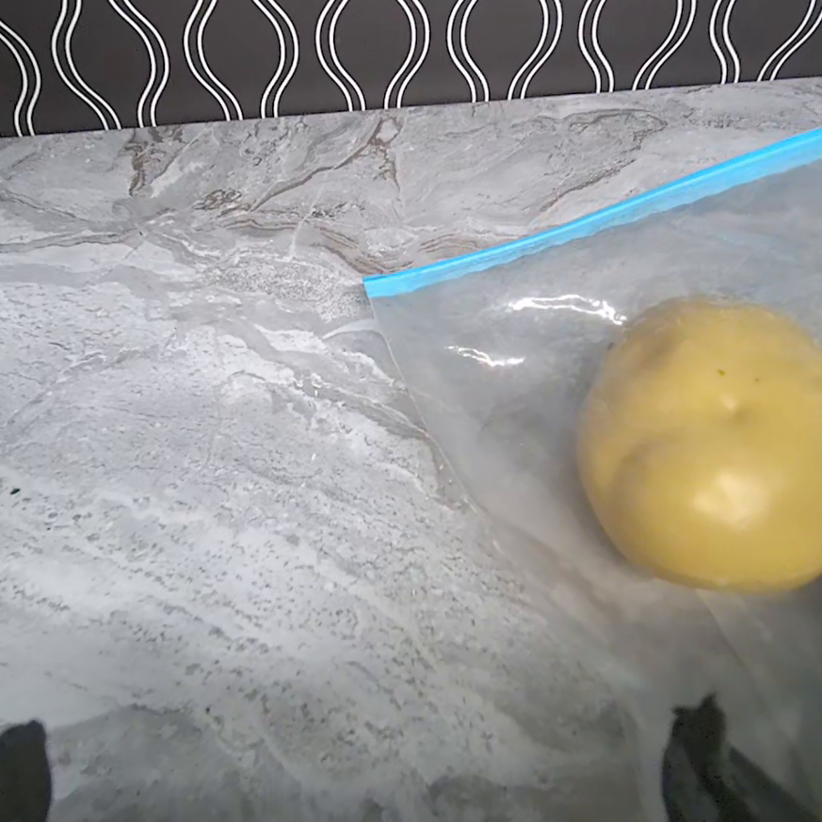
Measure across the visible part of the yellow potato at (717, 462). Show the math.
Actual span ≈ 7.2 cm
Edge pixels: (699, 585), (741, 304)
Span in the image = √((741 − 699)² + (585 − 304)²) = 284 px
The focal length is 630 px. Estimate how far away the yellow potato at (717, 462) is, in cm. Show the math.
Distance from the camera = focal length × actual span / span in the image = 630 × 7.2 / 284 = 16.0 cm
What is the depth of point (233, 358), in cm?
24.6
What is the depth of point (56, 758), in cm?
15.6
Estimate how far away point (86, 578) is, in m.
0.19
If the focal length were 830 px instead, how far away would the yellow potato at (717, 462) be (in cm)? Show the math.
Distance from the camera = focal length × actual span / span in the image = 830 × 7.2 / 284 = 21.0 cm
